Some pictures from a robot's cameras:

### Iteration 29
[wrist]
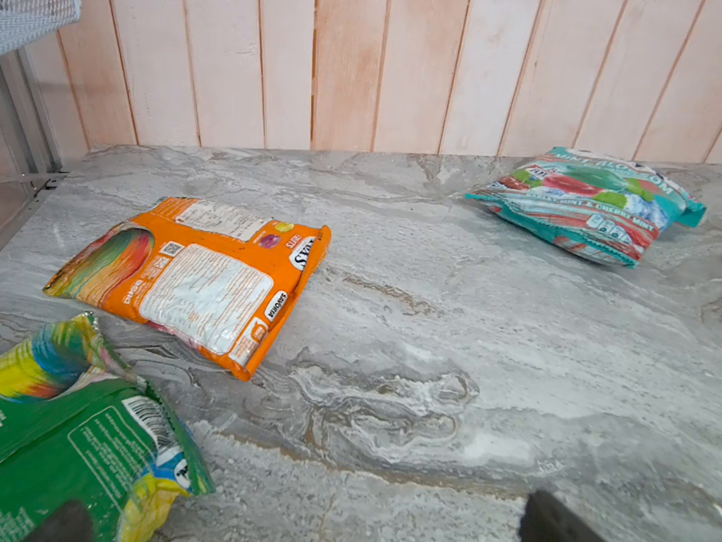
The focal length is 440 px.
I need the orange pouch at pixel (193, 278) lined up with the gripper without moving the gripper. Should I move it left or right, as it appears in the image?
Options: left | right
right

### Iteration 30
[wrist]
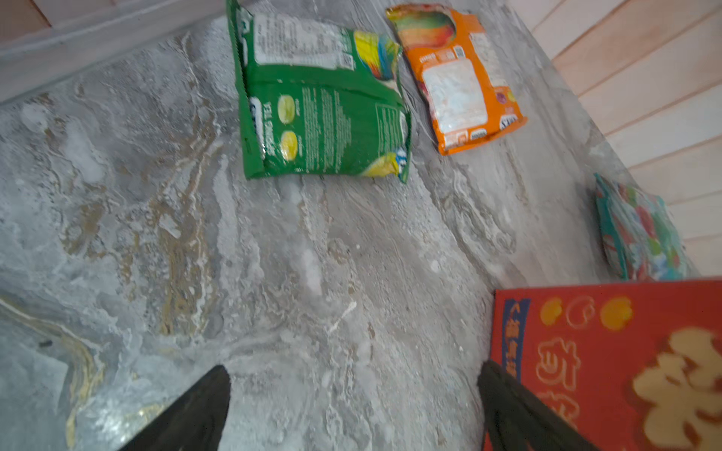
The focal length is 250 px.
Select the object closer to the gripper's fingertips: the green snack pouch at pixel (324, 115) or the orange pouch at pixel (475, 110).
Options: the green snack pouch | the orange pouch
the green snack pouch
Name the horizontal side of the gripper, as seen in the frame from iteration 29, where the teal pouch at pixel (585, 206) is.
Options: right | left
right
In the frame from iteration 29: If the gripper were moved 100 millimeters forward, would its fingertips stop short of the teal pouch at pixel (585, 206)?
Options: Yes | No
Yes
